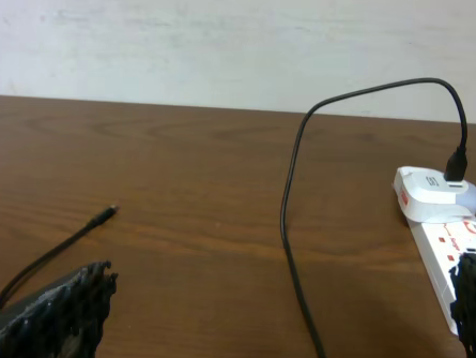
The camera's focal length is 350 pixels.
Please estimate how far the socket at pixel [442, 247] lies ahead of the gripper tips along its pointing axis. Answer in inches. Around 7.1 in
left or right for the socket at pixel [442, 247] Right
